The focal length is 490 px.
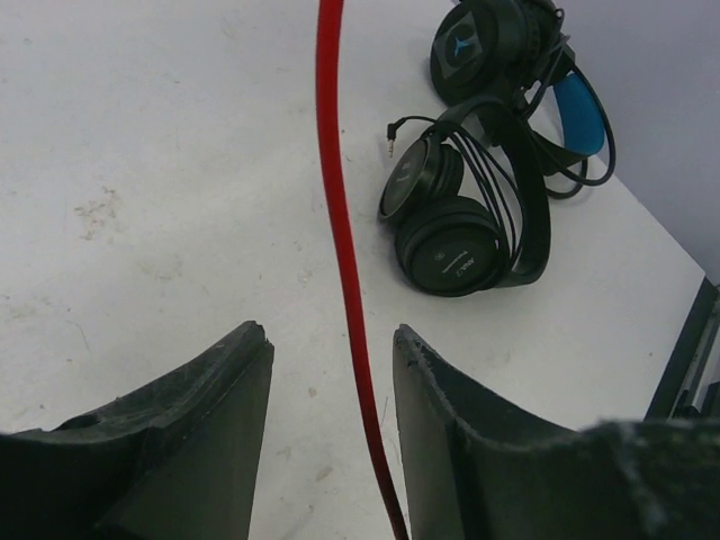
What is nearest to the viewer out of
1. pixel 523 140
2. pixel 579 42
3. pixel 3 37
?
pixel 3 37

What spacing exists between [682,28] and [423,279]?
448 millimetres

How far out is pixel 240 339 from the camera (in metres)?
0.12

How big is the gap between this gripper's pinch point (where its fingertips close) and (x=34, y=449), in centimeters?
10.9

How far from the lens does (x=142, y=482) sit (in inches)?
2.33

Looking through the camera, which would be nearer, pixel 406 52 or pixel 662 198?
pixel 406 52

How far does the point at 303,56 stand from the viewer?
16.75 inches

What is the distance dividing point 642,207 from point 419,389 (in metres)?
0.58

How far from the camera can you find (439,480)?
71mm

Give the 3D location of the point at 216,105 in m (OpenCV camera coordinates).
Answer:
(-0.105, -0.121, 0.353)

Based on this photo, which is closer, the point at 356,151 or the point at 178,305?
the point at 178,305

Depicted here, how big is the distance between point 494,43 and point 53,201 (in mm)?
362

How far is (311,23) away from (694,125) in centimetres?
44.4

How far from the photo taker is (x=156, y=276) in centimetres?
27.1

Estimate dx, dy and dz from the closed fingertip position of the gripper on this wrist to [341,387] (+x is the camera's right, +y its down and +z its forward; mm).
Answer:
(-1, 52, 142)

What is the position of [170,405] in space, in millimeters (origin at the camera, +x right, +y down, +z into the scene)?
(-33, 23, 82)

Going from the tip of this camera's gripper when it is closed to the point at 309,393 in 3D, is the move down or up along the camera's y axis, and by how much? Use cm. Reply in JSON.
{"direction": "down", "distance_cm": 5.3}

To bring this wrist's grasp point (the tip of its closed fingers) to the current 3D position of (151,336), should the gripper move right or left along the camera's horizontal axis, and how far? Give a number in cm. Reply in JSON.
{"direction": "left", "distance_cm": 10.1}

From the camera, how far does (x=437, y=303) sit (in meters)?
0.36

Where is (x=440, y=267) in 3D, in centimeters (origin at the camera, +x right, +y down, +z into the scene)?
(5.4, -0.2, 33.0)

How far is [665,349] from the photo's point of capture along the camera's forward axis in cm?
46.2

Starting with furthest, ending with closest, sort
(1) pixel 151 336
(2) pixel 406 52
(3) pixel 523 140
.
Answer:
(2) pixel 406 52 → (3) pixel 523 140 → (1) pixel 151 336

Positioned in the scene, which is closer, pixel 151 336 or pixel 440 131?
pixel 151 336

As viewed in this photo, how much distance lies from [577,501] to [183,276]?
270 millimetres

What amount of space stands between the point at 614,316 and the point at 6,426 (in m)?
0.46

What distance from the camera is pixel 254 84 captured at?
1.249 feet

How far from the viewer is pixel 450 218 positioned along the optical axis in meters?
0.31
